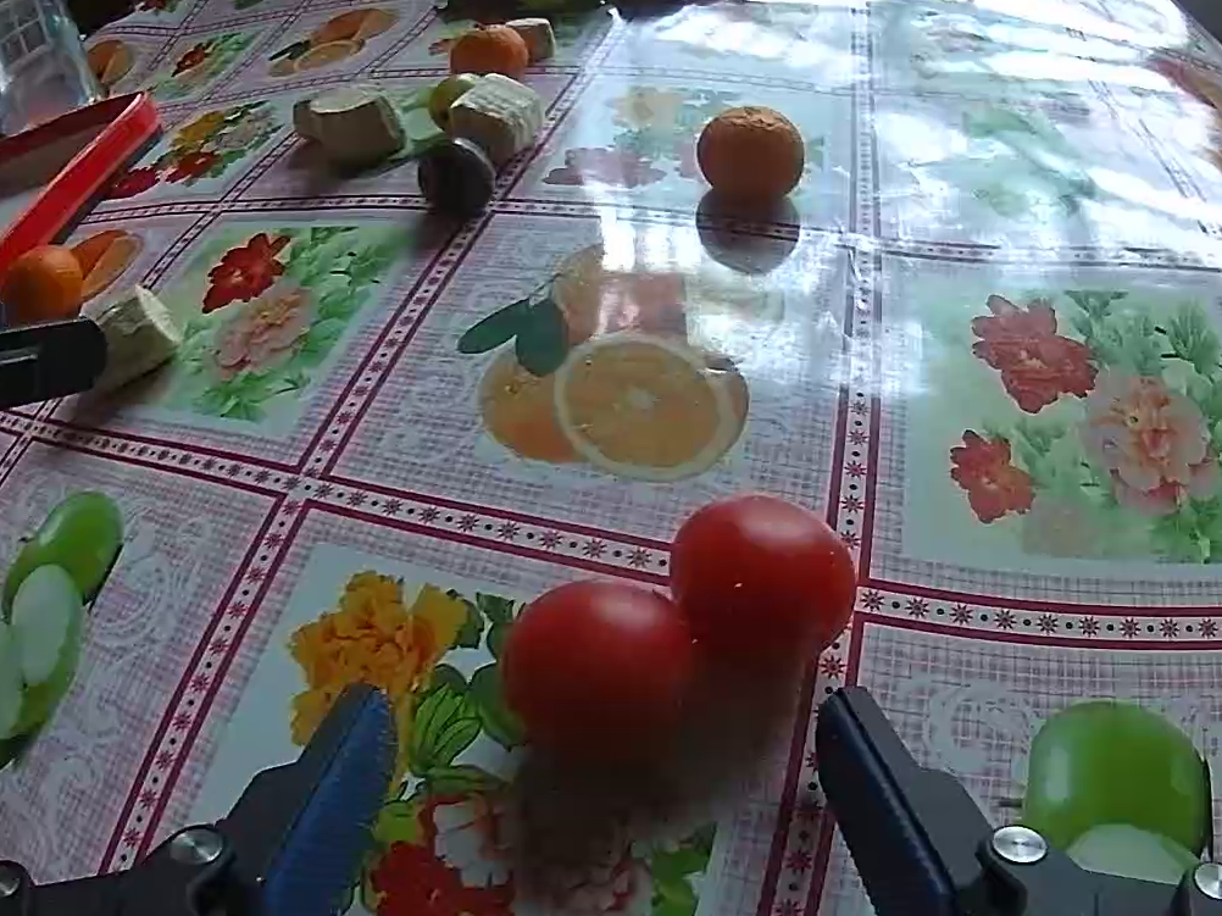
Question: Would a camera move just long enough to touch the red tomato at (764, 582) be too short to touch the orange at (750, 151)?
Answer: yes

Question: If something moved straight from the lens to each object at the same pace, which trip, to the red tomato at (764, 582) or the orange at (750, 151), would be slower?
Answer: the orange

